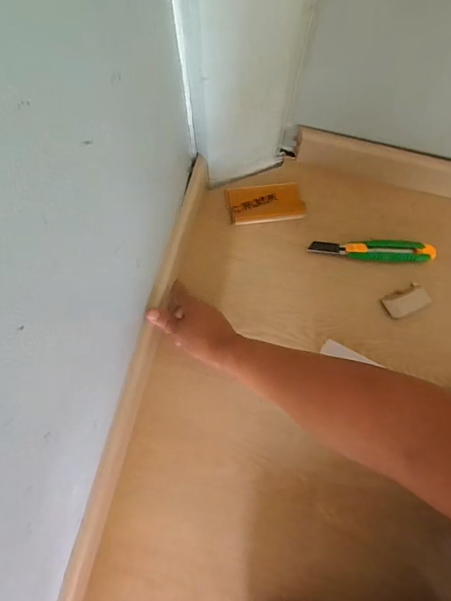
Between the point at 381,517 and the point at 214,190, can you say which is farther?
the point at 214,190

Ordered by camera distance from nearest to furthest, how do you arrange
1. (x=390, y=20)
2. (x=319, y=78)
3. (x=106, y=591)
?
1. (x=106, y=591)
2. (x=390, y=20)
3. (x=319, y=78)

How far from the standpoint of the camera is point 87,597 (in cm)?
51.5

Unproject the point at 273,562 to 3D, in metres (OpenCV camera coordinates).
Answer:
(0.067, 0.365, 0.534)

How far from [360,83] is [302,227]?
0.306 m

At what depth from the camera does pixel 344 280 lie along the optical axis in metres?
0.622

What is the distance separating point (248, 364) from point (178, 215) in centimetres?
25.6

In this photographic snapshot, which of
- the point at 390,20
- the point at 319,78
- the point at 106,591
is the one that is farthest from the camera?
the point at 319,78

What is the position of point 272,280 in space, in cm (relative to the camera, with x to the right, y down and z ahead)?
(7.6, -3.3, 62.2)

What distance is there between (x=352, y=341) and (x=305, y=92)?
0.482 meters

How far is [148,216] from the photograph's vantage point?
1.616 ft

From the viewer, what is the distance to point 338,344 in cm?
59.7

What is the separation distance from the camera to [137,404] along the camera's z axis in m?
0.558

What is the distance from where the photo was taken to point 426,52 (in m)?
0.626

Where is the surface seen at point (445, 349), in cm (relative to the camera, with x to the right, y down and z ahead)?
(34.8, 7.8, 60.6)

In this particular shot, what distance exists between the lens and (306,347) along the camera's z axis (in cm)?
60.4

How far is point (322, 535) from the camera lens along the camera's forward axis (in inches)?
21.28

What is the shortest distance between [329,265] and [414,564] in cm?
44.4

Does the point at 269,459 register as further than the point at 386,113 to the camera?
No

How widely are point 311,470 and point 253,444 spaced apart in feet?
0.297

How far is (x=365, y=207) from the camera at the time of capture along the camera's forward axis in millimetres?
644

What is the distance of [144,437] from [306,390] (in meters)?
0.278
